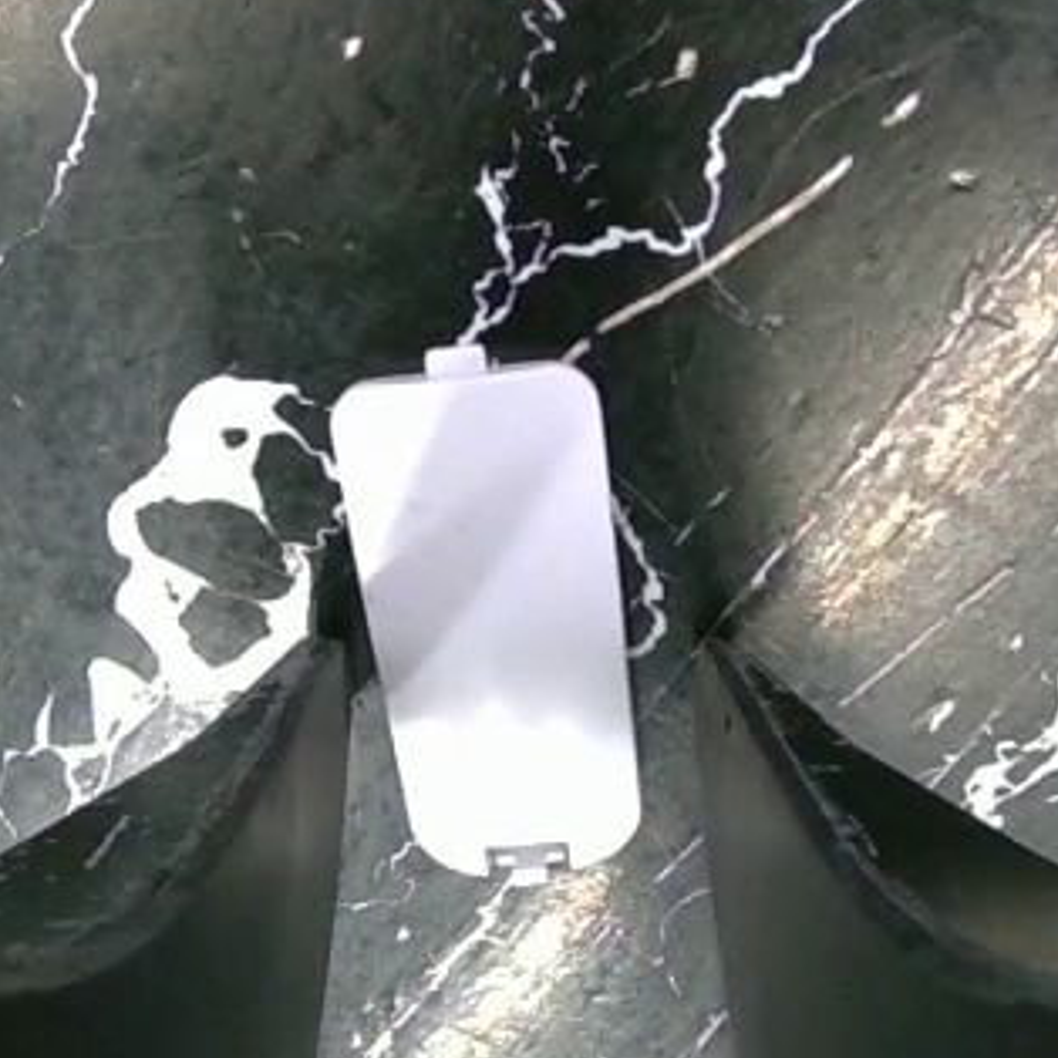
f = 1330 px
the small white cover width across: 27mm
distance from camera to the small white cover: 140mm
